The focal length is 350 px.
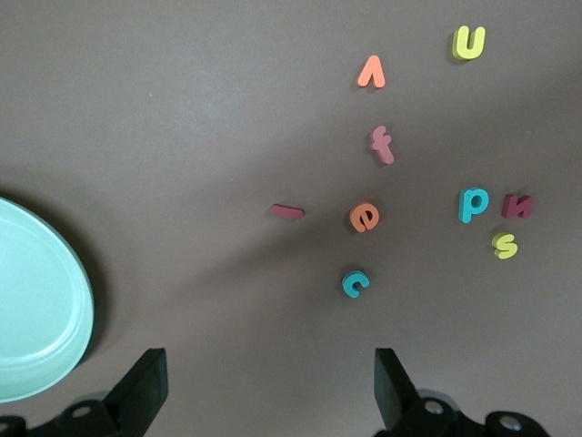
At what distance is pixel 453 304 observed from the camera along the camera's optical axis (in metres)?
0.355

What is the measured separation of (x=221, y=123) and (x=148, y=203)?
94mm

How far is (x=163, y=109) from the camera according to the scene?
28.6 cm

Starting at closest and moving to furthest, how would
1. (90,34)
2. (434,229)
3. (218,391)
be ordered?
1. (90,34)
2. (434,229)
3. (218,391)

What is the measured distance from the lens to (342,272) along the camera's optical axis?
33.6 centimetres

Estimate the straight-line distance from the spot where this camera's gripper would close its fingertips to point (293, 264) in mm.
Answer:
167

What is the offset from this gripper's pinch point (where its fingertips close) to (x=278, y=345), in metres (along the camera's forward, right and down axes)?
(0.186, -0.005, 0.060)

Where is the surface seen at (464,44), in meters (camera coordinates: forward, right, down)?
(0.286, 0.140, -0.146)

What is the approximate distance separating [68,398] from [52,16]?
34.1cm

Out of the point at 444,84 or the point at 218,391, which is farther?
the point at 218,391

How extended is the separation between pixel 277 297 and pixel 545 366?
1.010 feet

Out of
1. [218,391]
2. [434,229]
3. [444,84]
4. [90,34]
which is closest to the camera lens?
[90,34]

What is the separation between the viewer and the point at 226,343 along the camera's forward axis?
0.345 m

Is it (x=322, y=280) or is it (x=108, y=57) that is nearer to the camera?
(x=108, y=57)

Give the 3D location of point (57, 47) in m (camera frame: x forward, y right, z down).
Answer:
(0.269, -0.182, -0.134)

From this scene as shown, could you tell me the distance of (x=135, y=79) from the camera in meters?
0.279

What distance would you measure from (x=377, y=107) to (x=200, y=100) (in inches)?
5.85

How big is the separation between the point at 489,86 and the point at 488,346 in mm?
262

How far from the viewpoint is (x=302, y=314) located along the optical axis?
13.52 inches

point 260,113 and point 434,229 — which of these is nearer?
point 260,113

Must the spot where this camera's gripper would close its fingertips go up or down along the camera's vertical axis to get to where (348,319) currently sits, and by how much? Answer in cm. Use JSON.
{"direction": "down", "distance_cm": 3.3}

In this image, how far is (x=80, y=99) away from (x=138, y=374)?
0.804 ft

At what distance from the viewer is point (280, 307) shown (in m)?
0.339

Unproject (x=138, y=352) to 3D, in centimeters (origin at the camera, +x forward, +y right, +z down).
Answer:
(33.9, -15.0, 12.6)

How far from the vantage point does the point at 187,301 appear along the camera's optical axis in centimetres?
33.0

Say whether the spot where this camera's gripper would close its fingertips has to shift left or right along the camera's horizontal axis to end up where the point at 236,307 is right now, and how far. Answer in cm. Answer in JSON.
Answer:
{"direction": "left", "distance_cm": 4.4}

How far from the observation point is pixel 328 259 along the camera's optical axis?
33.2 cm
